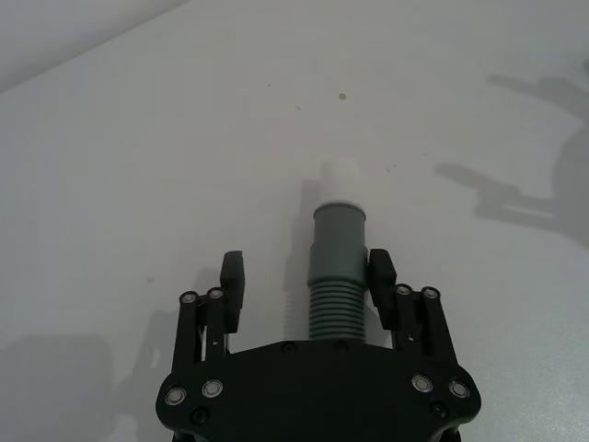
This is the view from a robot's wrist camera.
**Question:** If I'm looking through this camera, how far away is pixel (306, 362)?
A. 10.7cm
B. 6.4cm
**Answer:** A. 10.7cm

**Question:** Is the camera closer to pixel (502, 349) than to pixel (433, 55)?
A. No
B. Yes
**Answer:** B. Yes

**Question:** Is pixel (194, 228) less than 8cm from the camera?
A. Yes
B. No
**Answer:** B. No

**Question:** Find the depth of pixel (303, 335).
A. 16.4cm
B. 7.9cm
**Answer:** A. 16.4cm

**Question:** Pixel (172, 79) is it farther from camera than pixel (444, 266)?
A. Yes
B. No
**Answer:** A. Yes

